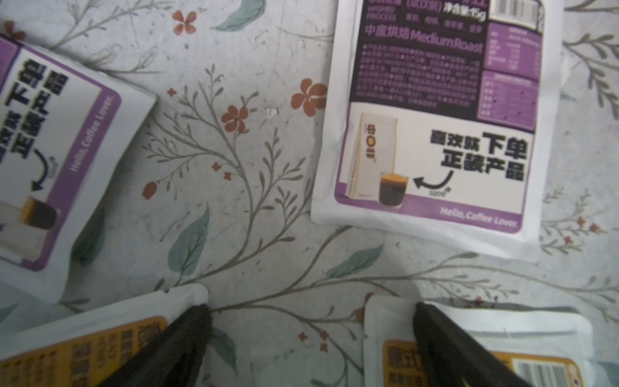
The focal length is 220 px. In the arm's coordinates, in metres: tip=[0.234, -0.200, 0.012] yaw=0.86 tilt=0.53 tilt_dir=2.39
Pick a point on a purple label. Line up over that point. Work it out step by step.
Purple label: at (514, 44)
Where the gripper would land: (309, 315)
Gap right in the picture ~ 0.084 m
Gap up in the picture ~ 0.106 m
Picture right, in the arm's axes = (cos(yaw), sin(yaw)) = (cos(0.86), sin(0.86)) = (0.652, 0.758)
Picture up, in the arm's axes = (-sin(yaw), cos(yaw)) = (-0.758, 0.652)
Move = gap right * picture right + gap up * picture up = 0.084 * (0.652, 0.758) + 0.106 * (-0.758, 0.652) = (-0.026, 0.133) m
Goal = tip + move = (0.234, -0.200) + (-0.026, 0.133) = (0.208, -0.067) m
Length of the move = sqrt((-0.026)**2 + 0.133**2) = 0.136 m
Already lined up (within 0.02 m)? 0.136 >= 0.02, so no
